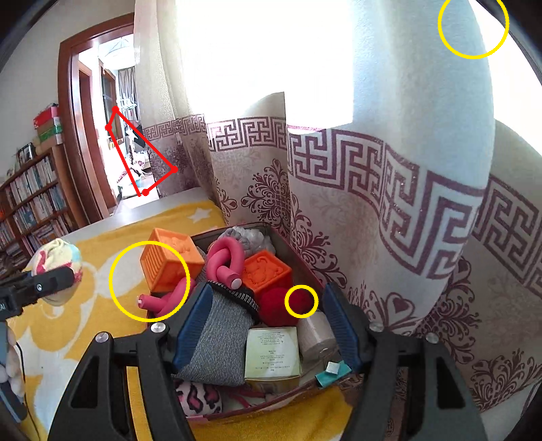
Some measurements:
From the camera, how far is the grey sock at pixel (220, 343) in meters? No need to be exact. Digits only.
0.15
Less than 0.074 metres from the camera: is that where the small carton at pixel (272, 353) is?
No
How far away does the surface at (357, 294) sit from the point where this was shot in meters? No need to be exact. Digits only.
0.16
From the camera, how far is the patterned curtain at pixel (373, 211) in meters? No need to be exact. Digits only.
0.13
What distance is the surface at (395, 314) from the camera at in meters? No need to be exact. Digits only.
0.10
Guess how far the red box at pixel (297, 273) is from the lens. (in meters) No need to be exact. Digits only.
0.24
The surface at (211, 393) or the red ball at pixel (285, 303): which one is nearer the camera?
surface at (211, 393)
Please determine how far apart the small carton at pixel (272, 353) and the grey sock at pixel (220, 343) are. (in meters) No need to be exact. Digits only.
0.04
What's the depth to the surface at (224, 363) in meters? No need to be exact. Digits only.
0.14
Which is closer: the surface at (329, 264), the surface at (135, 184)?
surface at (329, 264)
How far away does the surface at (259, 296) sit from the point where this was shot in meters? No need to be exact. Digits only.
0.20
